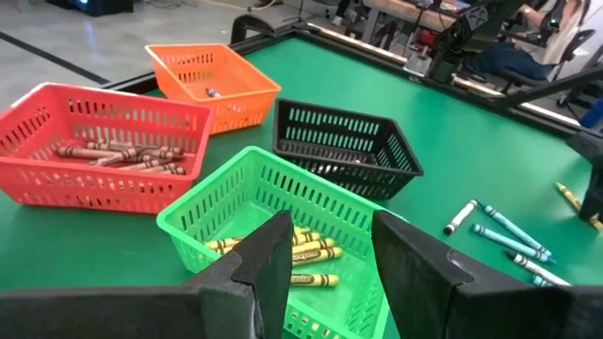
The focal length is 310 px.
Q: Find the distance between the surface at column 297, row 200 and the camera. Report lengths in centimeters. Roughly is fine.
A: 28
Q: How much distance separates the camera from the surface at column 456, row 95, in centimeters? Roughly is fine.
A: 68
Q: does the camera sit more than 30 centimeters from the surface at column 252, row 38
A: Yes.
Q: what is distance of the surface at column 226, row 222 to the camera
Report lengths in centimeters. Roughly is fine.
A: 26
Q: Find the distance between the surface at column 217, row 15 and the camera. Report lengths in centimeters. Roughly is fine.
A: 289
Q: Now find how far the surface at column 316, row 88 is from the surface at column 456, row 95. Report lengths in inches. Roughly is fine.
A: 14
